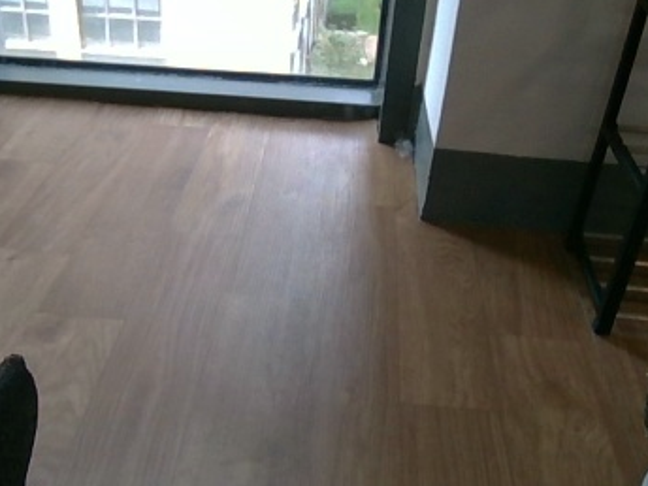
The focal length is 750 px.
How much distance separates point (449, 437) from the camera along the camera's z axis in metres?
0.731

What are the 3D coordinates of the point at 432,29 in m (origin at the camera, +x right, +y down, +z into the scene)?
(0.171, -0.342, 1.209)

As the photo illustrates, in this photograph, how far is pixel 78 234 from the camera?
3.199ft

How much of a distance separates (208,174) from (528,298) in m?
0.504

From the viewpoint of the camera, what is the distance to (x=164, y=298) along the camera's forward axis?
87.3cm

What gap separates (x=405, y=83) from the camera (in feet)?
4.200

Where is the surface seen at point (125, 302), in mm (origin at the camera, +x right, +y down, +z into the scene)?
(-231, 69, 861)

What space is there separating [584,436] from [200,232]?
0.526 m

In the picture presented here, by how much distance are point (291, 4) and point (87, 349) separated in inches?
35.54

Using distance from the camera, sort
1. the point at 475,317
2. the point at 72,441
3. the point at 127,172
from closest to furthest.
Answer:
the point at 72,441 → the point at 475,317 → the point at 127,172

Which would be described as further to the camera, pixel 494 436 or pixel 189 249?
pixel 189 249

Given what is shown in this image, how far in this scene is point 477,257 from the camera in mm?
1000

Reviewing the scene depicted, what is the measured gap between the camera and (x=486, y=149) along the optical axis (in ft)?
3.337

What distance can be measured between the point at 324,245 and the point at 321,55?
2.175ft

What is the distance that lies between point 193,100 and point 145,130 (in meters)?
0.158

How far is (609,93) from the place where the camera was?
37.21 inches

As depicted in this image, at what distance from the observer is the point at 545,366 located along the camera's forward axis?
2.707 ft

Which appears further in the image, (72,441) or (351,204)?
(351,204)

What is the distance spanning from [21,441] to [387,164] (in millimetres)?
1139

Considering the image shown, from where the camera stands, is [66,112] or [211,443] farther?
[66,112]

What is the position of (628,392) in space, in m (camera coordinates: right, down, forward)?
(0.313, 0.154, 0.803)

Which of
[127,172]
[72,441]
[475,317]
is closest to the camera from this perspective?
[72,441]

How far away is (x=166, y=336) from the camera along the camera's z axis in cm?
81.9
